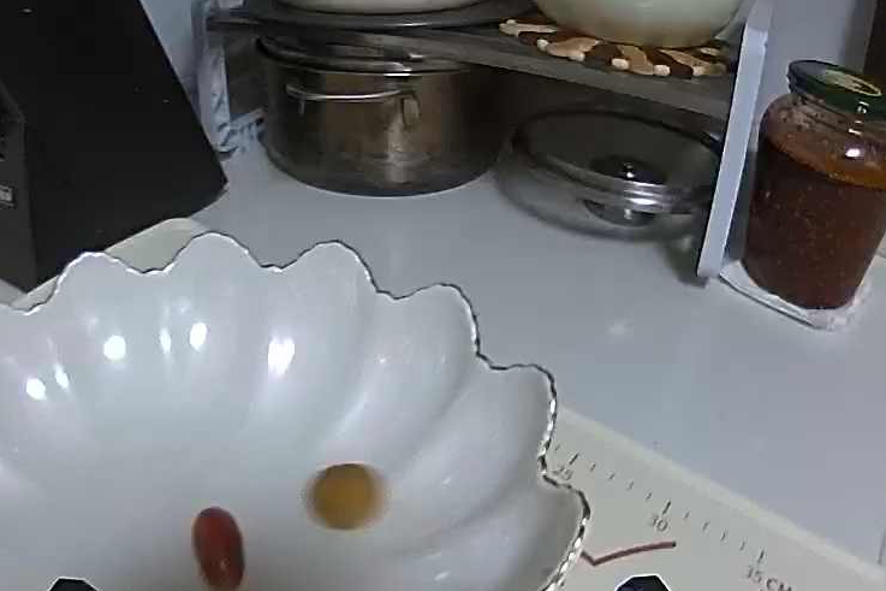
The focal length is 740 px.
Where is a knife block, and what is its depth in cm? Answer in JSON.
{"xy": [81, 96], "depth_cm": 39.9}
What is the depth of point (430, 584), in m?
0.266
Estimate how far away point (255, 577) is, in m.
0.279
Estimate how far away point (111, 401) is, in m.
0.339
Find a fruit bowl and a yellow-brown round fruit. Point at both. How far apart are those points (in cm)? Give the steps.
Fruit bowl: at (153, 397), depth ≈ 34.4 cm
Yellow-brown round fruit: at (345, 495), depth ≈ 30.8 cm
Difference in the image plane ≈ 10.0 cm
Depth difference = 34.4 - 30.8 = 3.6 cm
Distance = √(difference in the image plane² + depth difference²) = √(10.0² + 3.6²) = 10.6 cm
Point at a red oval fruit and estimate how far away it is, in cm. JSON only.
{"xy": [218, 550], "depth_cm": 28.9}
